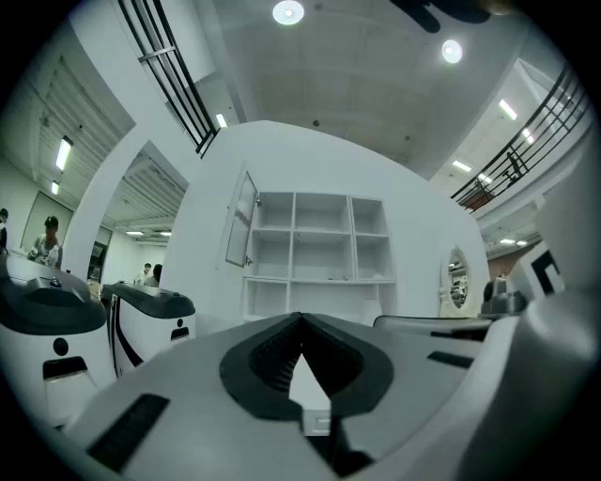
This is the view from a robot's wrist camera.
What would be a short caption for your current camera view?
Fisheye view of an empty white shelf unit
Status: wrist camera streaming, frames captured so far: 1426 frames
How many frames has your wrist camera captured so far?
1426 frames
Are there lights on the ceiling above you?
Yes, several are lit.
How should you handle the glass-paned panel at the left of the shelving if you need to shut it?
Swing it gently on its hinges, pushing on the frame rather than the glass.
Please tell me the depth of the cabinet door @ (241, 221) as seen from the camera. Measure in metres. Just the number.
0.78
